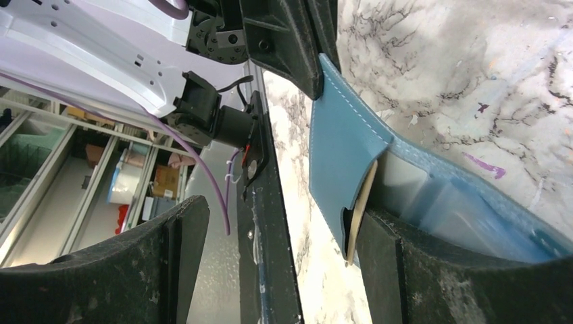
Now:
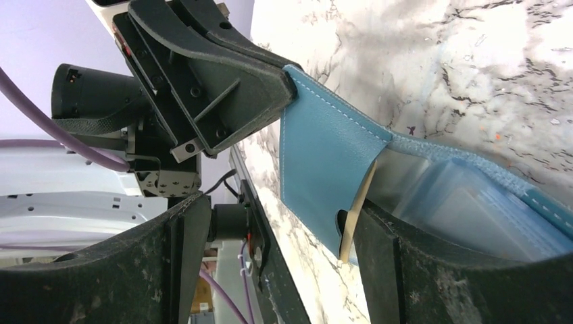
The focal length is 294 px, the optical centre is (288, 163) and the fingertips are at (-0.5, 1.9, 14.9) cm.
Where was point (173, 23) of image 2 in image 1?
out of view
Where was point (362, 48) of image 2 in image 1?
[462, 1]
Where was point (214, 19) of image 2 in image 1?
out of view
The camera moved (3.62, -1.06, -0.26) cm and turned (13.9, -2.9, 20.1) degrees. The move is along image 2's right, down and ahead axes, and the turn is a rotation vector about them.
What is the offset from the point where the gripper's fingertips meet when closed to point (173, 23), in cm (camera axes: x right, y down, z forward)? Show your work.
In image 1: out of view, so can't triangulate
Estimated depth ≈ 17.0 cm
Right of the camera = (x - centre x) · depth / focal length = (173 - 288) · 17.0 / 294 = -6.6 cm
Down from the camera = (y - centre y) · depth / focal length = (23 - 163) · 17.0 / 294 = -8.1 cm
Offset = (right, down, depth) - fingertips = (-6.6, -8.1, 17.0) - (-0.5, 1.9, 14.9) = (-6.1, -10.0, 2.1) cm
Would closing now pinch that exact spot? no
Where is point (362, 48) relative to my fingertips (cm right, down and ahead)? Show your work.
In image 1: (462, 1)
Lens distortion: small
With the camera's turn undone = (462, 1) rotated by (-13.9, 2.9, -20.1) degrees = (412, 35)
Shift in x = 412 - 362 = 50 px
Pixels from centre = 412 - 288 = 124 px
Depth = (focal length · move right - pixels from centre · move ahead) / shift = (294 · 3.62 - 124 · (-0.26)) / 50 = (1064.28 - (-32.24)) / 50 = 1096.52 / 50 = 21.9 cm
Right of the camera = (x - centre x) · depth / focal length = (362 - 288) · 21.9 / 294 = 5.5 cm
Down from the camera = (y - centre y) · depth / focal length = (48 - 163) · 21.9 / 294 = -8.6 cm
Offset = (right, down, depth) - fingertips = (5.5, -8.6, 21.9) - (-0.5, 1.9, 14.9) = (6.0, -10.5, 7.0) cm
Would closing now pinch that exact spot? no
